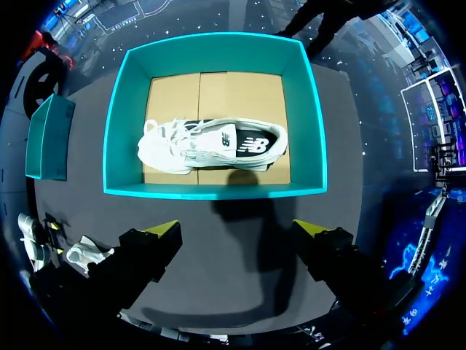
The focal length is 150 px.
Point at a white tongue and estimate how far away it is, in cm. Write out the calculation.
Position in the image: (217, 138)
Endpoints: (193, 140), (236, 140)
Size in pixels = 236 - 193 = 43 px
Physical size: about 6.9 cm
Depth = focal length * physical size / size in pixels = 150 * 6.9 / 43 = 24.1 cm
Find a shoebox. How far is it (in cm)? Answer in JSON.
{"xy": [207, 76], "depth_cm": 33.9}
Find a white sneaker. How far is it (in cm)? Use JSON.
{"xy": [177, 146], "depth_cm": 23.6}
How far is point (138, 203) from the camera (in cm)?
32.8
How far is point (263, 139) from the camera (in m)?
0.29
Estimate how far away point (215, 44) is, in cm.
24.0
